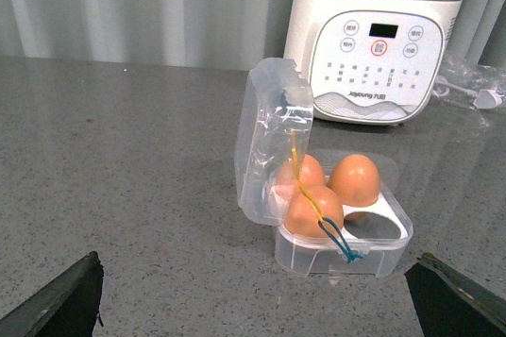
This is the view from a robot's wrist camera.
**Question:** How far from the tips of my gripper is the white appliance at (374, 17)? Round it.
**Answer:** 0.43m

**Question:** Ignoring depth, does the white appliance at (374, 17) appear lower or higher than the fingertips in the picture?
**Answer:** higher

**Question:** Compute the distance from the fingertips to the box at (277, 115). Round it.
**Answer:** 0.14m

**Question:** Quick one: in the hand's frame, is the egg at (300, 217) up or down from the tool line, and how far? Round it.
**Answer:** down by 0.08m

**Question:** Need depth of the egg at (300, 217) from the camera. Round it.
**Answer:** 0.26m

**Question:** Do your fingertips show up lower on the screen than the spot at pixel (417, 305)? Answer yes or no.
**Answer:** no

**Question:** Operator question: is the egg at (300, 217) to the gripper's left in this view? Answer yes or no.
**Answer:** no

